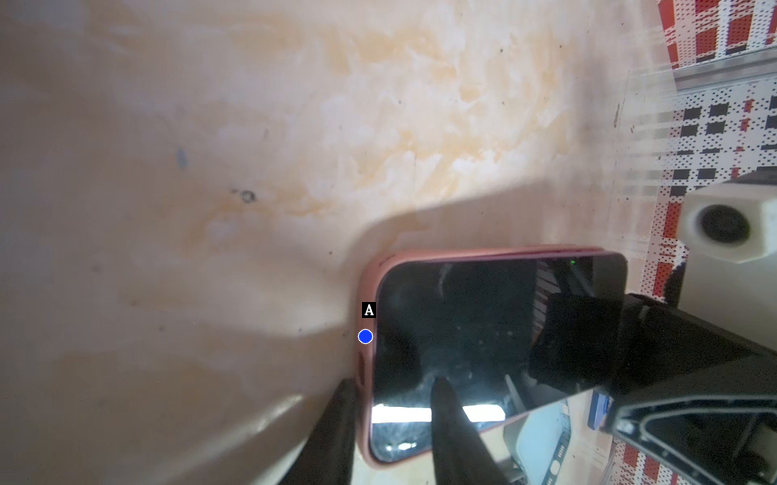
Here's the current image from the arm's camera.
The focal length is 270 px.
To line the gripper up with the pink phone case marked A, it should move 0.009 m to the left and 0.021 m up.
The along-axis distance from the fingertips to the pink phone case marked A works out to 0.006 m.
